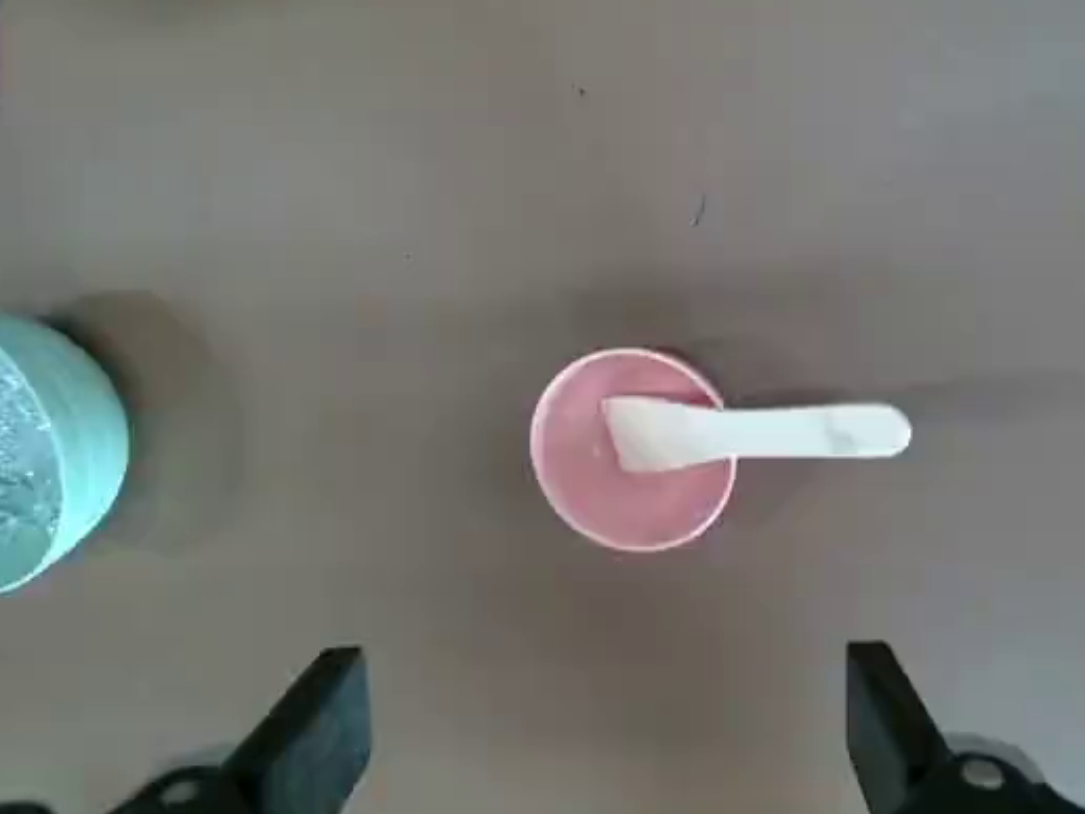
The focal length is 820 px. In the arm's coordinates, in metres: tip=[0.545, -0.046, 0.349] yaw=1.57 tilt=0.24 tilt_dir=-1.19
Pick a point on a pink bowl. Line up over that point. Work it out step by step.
Pink bowl: pixel (612, 505)
Where the gripper would land: (775, 340)
Gap right in the image: about -0.092 m
Gap up in the image: about -0.097 m
Image right, in the arm's axes = (cos(yaw), sin(yaw)) = (cos(1.57), sin(1.57)) = (0.001, 1.000)
Image up, in the arm's axes = (-sin(yaw), cos(yaw)) = (-1.000, 0.001)
Move = gap right * image right + gap up * image up = -0.092 * (0.001, 1.000) + (-0.097) * (-1.000, 0.001) = (0.097, -0.092) m
Goal = tip + move = (0.545, -0.046) + (0.097, -0.092) = (0.642, -0.138) m
Distance to move = sqrt(0.097^2 + (-0.092)^2) = 0.134 m
Lined up before the move (within 0.02 m)? 0.134 >= 0.02, so no
